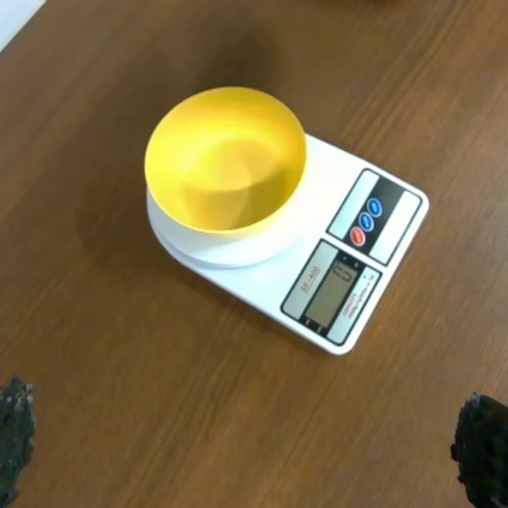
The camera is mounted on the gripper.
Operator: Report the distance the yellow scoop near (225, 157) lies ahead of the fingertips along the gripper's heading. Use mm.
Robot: 305 millimetres
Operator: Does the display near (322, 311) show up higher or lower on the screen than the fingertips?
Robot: higher
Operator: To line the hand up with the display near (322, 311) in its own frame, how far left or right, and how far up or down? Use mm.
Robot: 55 millimetres right, 122 millimetres down
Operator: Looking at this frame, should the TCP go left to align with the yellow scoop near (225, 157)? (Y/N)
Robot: Y
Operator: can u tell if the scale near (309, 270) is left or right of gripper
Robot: right
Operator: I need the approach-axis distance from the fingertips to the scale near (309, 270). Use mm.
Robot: 249 millimetres
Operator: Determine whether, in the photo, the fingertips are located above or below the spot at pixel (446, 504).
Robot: above
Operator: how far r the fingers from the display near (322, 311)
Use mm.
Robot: 264 millimetres
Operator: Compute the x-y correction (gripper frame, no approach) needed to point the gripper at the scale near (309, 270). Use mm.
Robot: 46 millimetres right, 98 millimetres down
